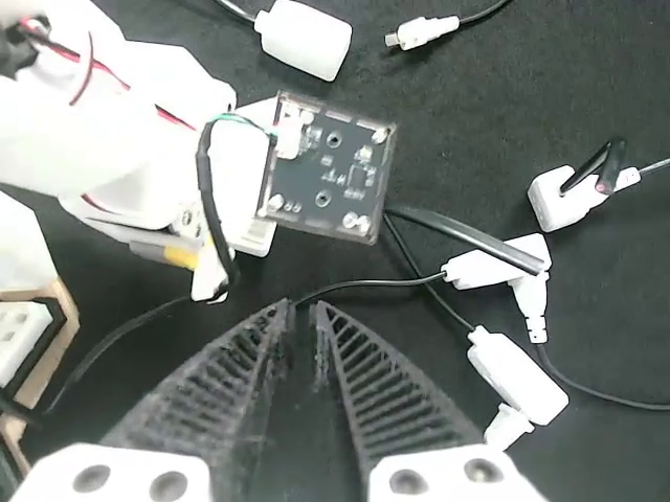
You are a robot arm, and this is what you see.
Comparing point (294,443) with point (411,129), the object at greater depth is point (411,129).
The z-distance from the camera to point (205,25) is 29.5 cm.
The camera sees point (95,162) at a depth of 13.3 cm.
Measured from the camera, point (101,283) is 25.7 cm away.
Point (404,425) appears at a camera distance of 8.8 cm.
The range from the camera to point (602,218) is 30.2 cm.
